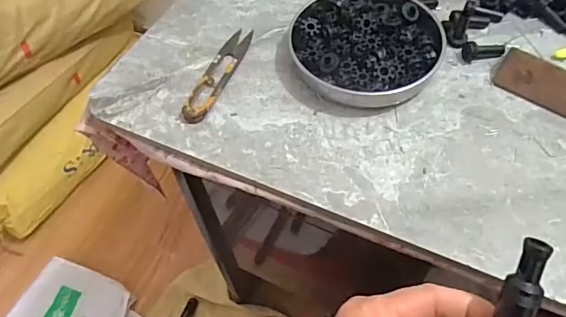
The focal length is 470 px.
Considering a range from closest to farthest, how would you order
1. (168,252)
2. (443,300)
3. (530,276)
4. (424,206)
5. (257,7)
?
1. (530,276)
2. (443,300)
3. (424,206)
4. (257,7)
5. (168,252)

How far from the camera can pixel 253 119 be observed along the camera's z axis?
414mm

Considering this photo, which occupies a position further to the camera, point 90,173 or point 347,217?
point 90,173

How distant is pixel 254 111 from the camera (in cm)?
41.9

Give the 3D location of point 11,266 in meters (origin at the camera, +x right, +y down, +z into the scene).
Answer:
(-0.661, 0.260, 1.230)

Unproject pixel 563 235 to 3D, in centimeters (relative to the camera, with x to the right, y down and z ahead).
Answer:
(20.4, 5.5, 34.2)

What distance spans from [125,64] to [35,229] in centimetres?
91.9

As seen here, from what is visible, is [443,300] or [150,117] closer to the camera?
[443,300]

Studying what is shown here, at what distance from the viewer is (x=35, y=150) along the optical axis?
1142 mm

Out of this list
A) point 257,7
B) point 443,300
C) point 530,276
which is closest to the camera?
point 530,276

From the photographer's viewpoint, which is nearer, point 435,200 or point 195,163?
point 435,200

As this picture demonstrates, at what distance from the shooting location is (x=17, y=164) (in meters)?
1.12

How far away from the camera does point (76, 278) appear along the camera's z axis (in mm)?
1135

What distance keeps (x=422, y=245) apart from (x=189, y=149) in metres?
0.20

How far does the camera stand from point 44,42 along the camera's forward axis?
3.483ft

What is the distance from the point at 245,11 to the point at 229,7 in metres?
0.02

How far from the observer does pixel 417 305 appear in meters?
0.26

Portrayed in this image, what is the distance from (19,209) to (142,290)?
1.124ft

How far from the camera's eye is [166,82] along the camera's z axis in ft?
1.45

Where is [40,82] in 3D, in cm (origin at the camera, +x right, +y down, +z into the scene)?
(-55.6, -17.8, 110.6)

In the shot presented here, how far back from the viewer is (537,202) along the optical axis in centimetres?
35.7

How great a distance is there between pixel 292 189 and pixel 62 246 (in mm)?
1061

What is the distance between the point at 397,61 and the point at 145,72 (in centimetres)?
23.7
